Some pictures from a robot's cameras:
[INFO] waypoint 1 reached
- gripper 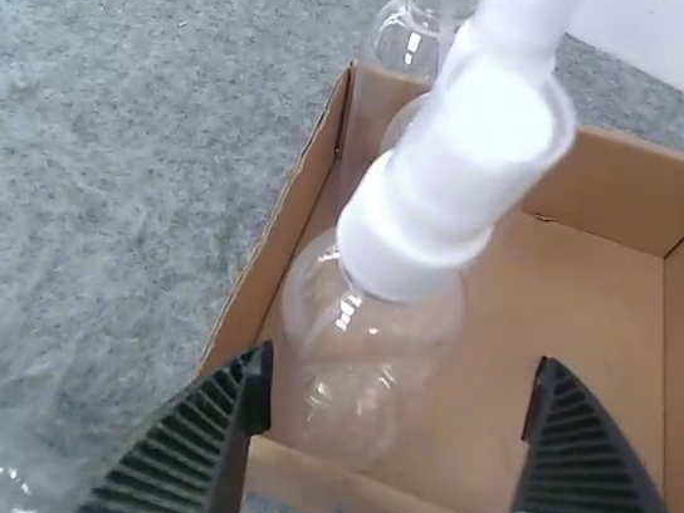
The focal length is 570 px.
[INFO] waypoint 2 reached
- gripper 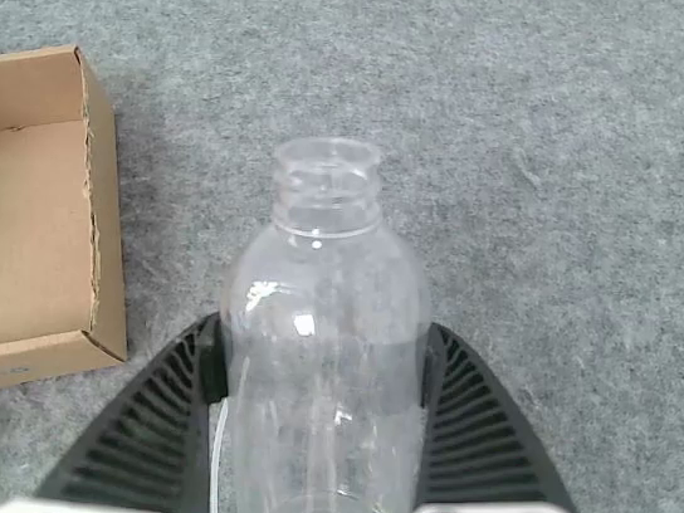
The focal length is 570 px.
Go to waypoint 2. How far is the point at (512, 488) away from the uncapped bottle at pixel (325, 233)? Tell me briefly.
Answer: It comes to 0.066 m.
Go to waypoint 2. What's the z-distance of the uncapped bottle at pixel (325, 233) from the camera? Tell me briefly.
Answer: It's 0.130 m away.
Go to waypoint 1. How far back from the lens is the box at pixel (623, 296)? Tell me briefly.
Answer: I'd estimate 0.283 m.
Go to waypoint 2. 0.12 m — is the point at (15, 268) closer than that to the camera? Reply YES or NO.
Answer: NO
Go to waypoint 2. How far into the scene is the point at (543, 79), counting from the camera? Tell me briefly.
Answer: Maybe 0.331 m.
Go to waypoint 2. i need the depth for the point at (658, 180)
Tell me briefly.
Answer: The depth is 0.306 m.
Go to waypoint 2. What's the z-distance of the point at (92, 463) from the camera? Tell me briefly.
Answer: 0.085 m from the camera.
